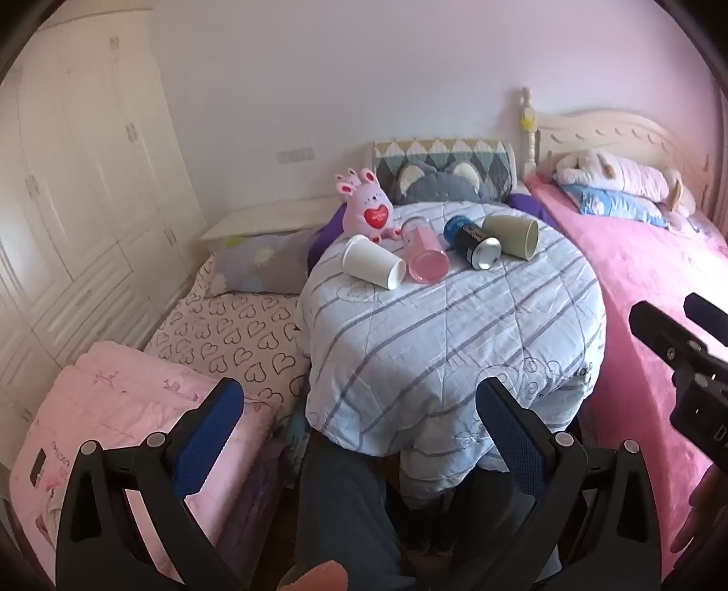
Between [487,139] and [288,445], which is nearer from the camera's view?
[288,445]

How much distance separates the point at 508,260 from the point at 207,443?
0.53 m

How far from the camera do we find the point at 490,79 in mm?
947

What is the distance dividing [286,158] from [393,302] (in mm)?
1481

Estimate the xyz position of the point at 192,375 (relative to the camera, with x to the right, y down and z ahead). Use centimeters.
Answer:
(-49.9, 23.0, 72.0)

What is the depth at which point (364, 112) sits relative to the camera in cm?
124.8

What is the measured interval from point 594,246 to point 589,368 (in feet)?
2.24

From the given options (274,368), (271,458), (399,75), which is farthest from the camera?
(399,75)

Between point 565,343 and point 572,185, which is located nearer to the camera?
point 565,343

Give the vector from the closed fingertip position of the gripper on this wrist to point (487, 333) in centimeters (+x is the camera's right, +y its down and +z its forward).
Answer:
(17.5, 1.1, 21.8)

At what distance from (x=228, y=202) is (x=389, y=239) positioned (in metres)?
1.71

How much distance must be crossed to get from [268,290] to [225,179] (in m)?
1.07

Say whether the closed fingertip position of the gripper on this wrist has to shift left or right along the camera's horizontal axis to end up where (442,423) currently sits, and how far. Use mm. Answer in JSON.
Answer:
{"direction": "right", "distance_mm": 112}

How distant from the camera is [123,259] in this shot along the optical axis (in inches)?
50.79

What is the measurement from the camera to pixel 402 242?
0.57 m

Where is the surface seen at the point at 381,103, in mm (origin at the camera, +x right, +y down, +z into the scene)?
(120, -1017, 1196)

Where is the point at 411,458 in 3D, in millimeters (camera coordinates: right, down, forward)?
(93, 279, 430)

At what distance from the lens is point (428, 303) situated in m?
0.42

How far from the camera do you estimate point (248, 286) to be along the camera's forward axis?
128.7 cm

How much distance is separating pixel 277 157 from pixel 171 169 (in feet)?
2.84

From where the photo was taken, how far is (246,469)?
0.53m

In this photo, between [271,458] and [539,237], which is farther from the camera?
[271,458]

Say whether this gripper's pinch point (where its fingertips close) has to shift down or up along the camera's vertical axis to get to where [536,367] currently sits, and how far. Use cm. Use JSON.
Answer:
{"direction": "down", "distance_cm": 5.1}

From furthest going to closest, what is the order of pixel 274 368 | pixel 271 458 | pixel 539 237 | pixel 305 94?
pixel 305 94 > pixel 274 368 > pixel 271 458 > pixel 539 237

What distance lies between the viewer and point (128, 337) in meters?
1.34

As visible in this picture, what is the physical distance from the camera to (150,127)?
4.139 ft

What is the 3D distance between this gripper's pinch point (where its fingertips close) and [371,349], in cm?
24.6
